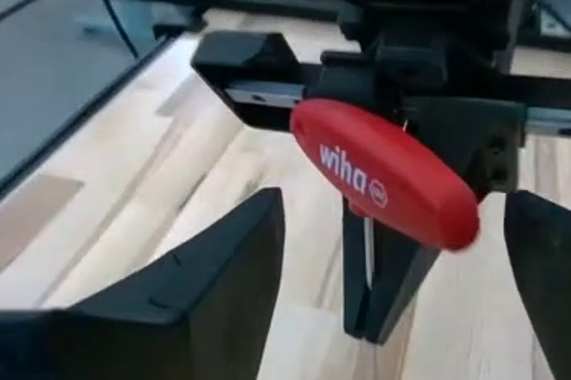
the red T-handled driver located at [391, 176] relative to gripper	0.1 in left, 0.2 in up, 0.4 in forward
